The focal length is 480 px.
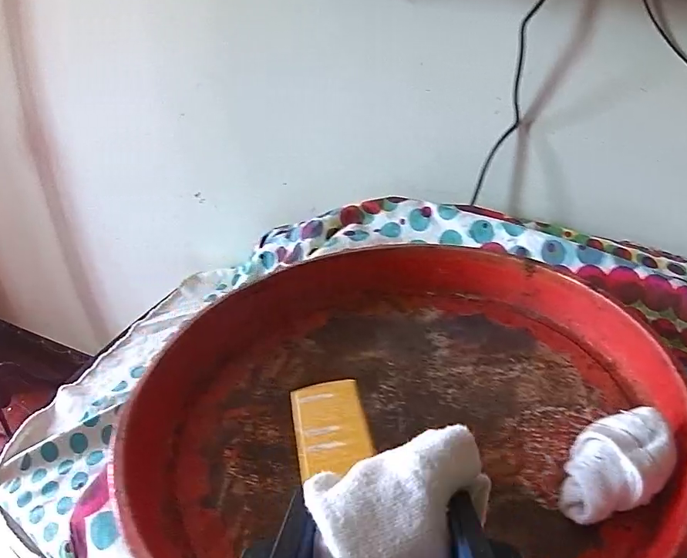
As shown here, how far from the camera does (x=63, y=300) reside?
1.199 m

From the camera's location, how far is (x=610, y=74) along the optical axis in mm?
391

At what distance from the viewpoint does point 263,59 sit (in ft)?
1.883

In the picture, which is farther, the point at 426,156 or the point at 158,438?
the point at 426,156

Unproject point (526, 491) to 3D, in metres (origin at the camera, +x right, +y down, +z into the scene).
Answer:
(0.092, 0.105, 0.208)

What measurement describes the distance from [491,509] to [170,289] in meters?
0.818

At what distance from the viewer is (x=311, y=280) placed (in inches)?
14.70

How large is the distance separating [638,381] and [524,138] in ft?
1.007

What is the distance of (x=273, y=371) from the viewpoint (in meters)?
0.316

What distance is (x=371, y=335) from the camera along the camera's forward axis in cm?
33.9

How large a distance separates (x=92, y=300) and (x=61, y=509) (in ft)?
2.650

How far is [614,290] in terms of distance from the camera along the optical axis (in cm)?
35.6

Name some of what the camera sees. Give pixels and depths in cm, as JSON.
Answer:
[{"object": "knotted white cloth", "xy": [616, 464], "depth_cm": 17.8}, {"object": "red tray", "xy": [543, 287], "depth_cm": 33.2}, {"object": "yellow box", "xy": [328, 422], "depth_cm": 19.9}, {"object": "folded white cloth", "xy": [388, 537], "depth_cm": 8.8}]

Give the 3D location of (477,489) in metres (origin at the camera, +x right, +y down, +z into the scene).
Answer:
(0.034, 0.052, 0.107)

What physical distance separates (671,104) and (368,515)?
0.484 metres

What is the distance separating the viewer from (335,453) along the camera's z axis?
18.3 cm

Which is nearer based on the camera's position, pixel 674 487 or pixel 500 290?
pixel 674 487

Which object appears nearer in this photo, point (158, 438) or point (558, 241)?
point (158, 438)
